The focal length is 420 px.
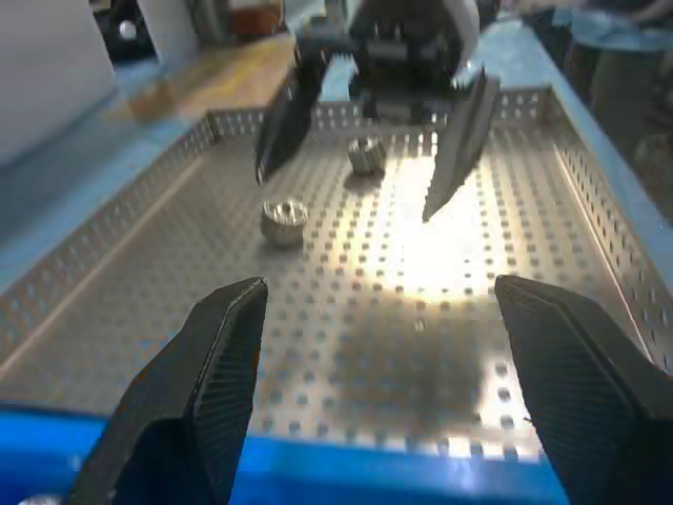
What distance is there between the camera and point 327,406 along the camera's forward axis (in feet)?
0.673

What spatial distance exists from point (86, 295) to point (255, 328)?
0.279 m

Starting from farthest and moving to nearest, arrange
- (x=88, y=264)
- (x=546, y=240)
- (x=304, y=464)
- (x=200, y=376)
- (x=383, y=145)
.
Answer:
1. (x=383, y=145)
2. (x=88, y=264)
3. (x=546, y=240)
4. (x=304, y=464)
5. (x=200, y=376)

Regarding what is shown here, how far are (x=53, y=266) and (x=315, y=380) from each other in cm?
23.5

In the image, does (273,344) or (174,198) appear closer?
(273,344)

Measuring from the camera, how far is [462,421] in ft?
0.611

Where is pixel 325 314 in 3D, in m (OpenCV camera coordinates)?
(-0.006, 0.034, 0.255)

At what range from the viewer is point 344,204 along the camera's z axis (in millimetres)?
351

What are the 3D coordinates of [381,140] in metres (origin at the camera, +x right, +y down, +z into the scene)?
(0.048, -0.124, 0.429)

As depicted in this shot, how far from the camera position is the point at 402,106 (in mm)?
218

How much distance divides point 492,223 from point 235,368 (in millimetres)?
258

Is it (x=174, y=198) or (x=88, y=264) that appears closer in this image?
(x=88, y=264)

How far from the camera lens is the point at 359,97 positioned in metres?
0.223

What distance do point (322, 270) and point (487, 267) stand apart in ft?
0.357

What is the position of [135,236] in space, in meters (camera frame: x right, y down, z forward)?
(-0.179, -0.020, 0.366)

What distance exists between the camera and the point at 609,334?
0.227ft

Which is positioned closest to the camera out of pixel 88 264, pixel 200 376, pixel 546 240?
pixel 200 376

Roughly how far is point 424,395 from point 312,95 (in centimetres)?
15.9

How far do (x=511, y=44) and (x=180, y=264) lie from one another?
0.589m

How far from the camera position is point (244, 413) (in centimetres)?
8.1

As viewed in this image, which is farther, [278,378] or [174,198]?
[174,198]

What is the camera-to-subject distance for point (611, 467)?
0.205 feet

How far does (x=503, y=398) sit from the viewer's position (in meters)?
0.194
